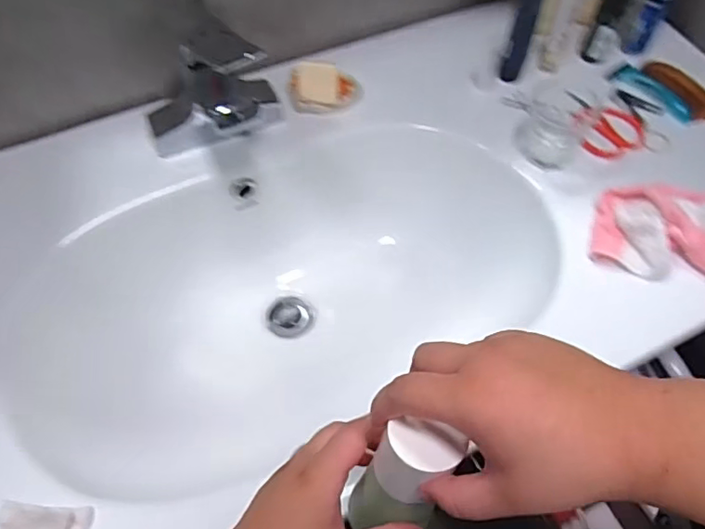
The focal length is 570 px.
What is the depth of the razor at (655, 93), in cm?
69.0
